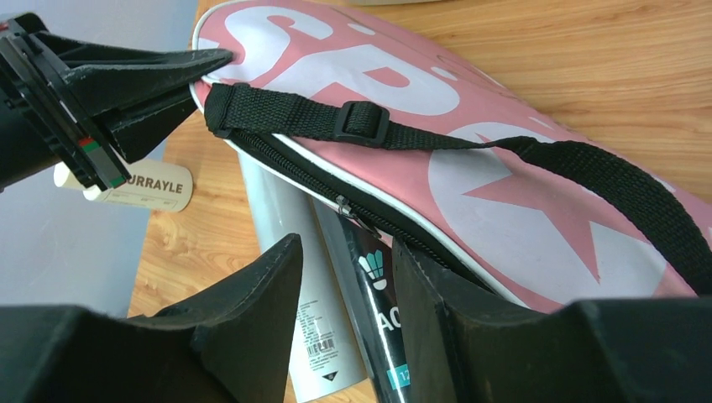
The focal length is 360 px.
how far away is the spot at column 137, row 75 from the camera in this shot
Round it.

about 7 inches

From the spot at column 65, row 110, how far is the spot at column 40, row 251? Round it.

about 20 inches

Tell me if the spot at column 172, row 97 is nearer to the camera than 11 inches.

yep

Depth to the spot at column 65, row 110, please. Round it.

about 7 inches

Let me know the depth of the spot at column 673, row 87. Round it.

about 10 inches

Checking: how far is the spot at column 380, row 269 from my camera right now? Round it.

about 11 inches

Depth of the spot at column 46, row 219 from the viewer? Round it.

about 21 inches

